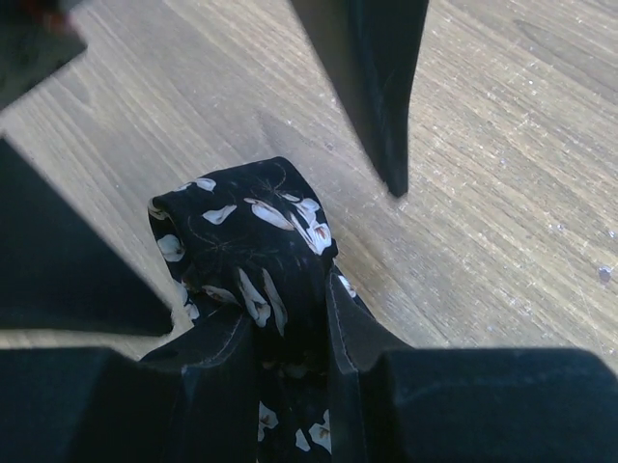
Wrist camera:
Of the surface at (578, 324) and the surface at (199, 126), the one farther from the camera is the surface at (199, 126).
Looking at the surface at (470, 109) and the surface at (542, 241), the camera sits closer to the surface at (542, 241).
The actual distance between the surface at (470, 109) and the surface at (542, 241) is close to 0.08 meters.
The image puts the surface at (505, 130) at a depth of 0.19 meters.
As far as I can tell, the surface at (528, 269) is 0.16 meters from the camera.
